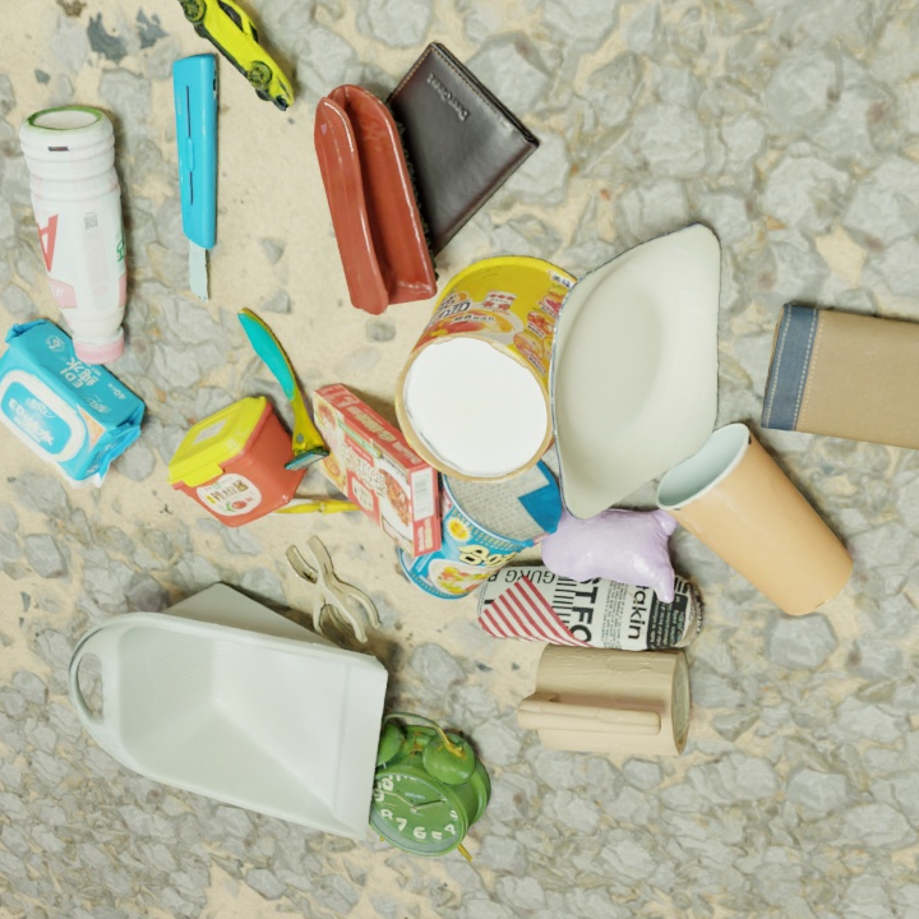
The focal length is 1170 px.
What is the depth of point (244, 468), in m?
0.909
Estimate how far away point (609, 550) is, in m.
0.835
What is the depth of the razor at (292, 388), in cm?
91.4
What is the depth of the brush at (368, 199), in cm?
76.8
